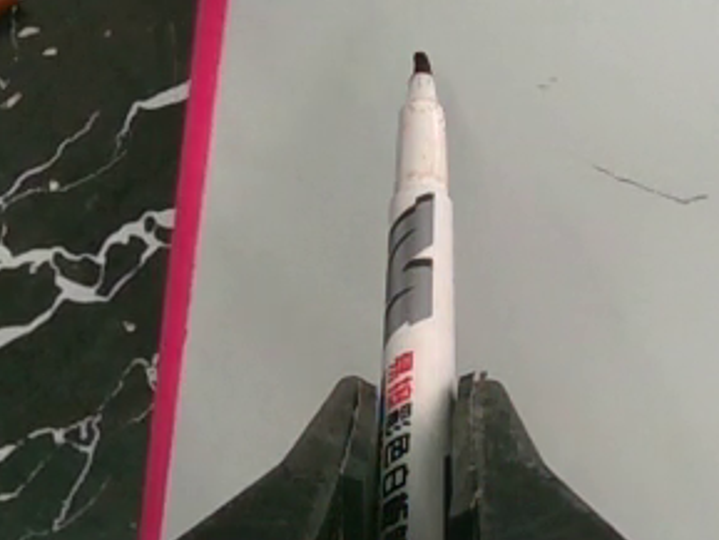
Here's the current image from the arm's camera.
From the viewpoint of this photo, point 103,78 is four hundred twenty-three millimetres away.
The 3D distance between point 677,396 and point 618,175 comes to sixty-five millimetres.
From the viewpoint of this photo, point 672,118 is two hundred eighteen millimetres away.
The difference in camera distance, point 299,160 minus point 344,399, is one hundred eleven millimetres.
